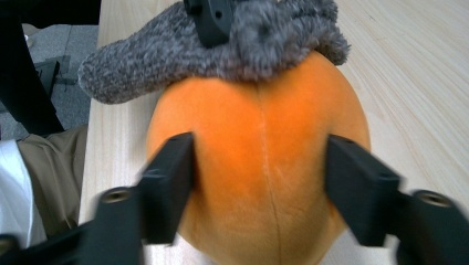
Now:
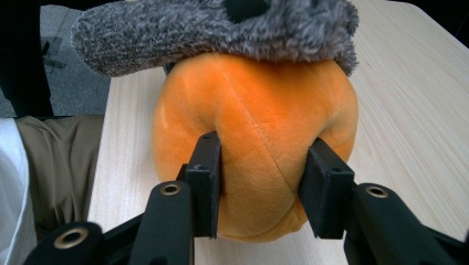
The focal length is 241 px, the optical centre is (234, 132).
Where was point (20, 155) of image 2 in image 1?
[23, 173]
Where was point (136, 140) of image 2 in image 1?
[122, 141]
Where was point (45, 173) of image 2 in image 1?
[50, 187]
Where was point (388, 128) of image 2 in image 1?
[401, 85]
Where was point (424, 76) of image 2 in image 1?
[441, 19]
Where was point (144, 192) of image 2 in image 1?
hidden
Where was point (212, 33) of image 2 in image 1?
moved
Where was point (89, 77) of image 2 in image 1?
hidden
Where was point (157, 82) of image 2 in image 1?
hidden
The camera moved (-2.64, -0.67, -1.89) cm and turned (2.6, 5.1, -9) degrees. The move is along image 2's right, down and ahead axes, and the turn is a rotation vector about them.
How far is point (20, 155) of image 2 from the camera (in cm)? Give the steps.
Match in image 1: (23, 173)
Lens distortion: small
Without the rotation = (23, 173) rotated by (-2.6, -5.1, 9) degrees = (-25, 150)
Shift in x = -25 - 20 = -45 px
Pixels from centre = -25 - 234 = -259 px
Depth = (focal length · move right - pixels from centre · move ahead) / shift = (241 · (-2.64) - (-259) · (-1.89)) / (-45) = (-636.24 - 489.51) / (-45) = -1125.75 / (-45) = 25.0 cm
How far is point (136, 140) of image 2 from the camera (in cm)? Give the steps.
Match in image 1: (122, 141)
Lens distortion: small
Without the rotation = (122, 141) rotated by (-2.6, -5.1, 9) degrees = (94, 132)
Shift in x = 94 - 136 = -42 px
Pixels from centre = 94 - 234 = -140 px
Depth = (focal length · move right - pixels from centre · move ahead) / shift = (241 · (-2.64) - (-140) · (-1.89)) / (-42) = (-636.24 - 264.6) / (-42) = -900.84 / (-42) = 21.4 cm
